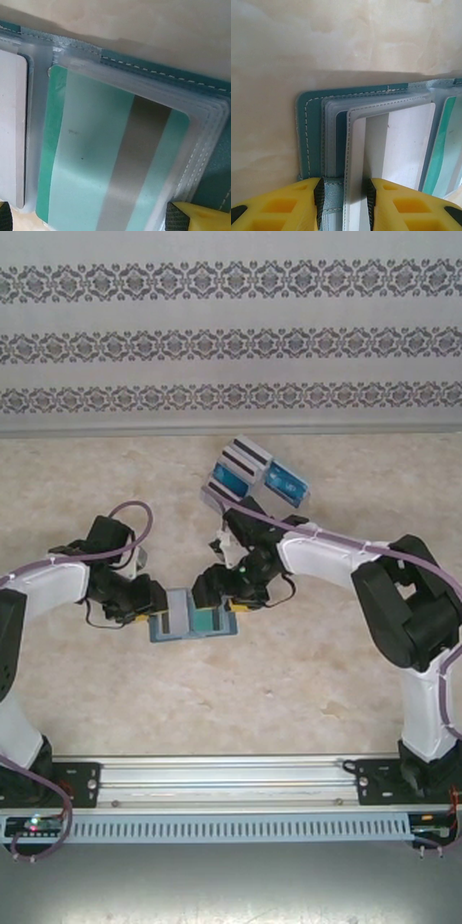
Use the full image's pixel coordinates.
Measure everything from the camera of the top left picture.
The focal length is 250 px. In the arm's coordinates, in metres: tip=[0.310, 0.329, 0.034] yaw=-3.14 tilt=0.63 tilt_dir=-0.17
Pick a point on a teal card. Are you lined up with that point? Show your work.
Teal card: pixel (94, 155)
Where the gripper would land, going straight down: (106, 198)
Offset right in the image ~ -0.005 m
Offset up in the image ~ 0.019 m
Image right, in the arm's axes = (cos(yaw), sin(yaw)) = (cos(-3.14), sin(-3.14)) = (-1.000, -0.002)
Image up, in the arm's axes = (-sin(yaw), cos(yaw)) = (0.002, -1.000)
Move = offset right * image right + offset up * image up = -0.005 * (-1.000, -0.002) + 0.019 * (0.002, -1.000) = (0.005, -0.019) m
Target = tip + move = (0.310, 0.329) + (0.005, -0.019) = (0.315, 0.310) m
Length of the move = sqrt(0.005**2 + (-0.019)**2) = 0.01965 m
Lined up (within 0.02 m)? 0.01965 < 0.02, so yes
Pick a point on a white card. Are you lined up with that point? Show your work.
White card: pixel (0, 113)
Where the gripper would land, going straight down: (106, 198)
Offset right in the image ~ -0.055 m
Offset up in the image ~ 0.029 m
Image right, in the arm's axes = (cos(yaw), sin(yaw)) = (cos(-3.14), sin(-3.14)) = (-1.000, -0.002)
Image up, in the arm's axes = (-sin(yaw), cos(yaw)) = (0.002, -1.000)
Move = offset right * image right + offset up * image up = -0.055 * (-1.000, -0.002) + 0.029 * (0.002, -1.000) = (0.055, -0.029) m
Target = tip + move = (0.310, 0.329) + (0.055, -0.029) = (0.365, 0.300) m
Length of the move = sqrt(0.055**2 + (-0.029)**2) = 0.062 m
Lined up (within 0.02 m)? 0.062 >= 0.02, so no
